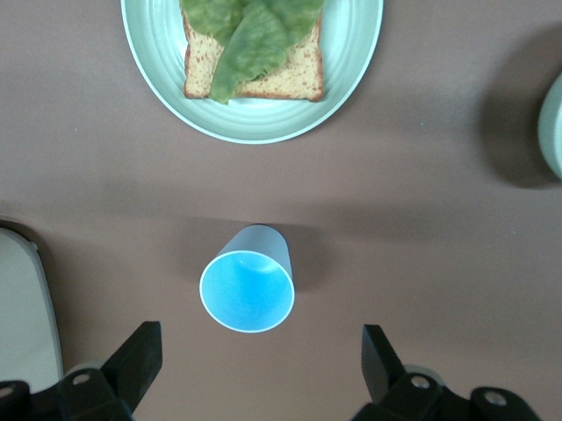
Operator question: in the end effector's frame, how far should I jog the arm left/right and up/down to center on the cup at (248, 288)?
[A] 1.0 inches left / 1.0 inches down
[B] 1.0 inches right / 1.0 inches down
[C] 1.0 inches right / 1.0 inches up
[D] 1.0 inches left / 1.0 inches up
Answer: [A]
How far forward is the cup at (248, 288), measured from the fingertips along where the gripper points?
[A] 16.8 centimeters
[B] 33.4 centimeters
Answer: [A]
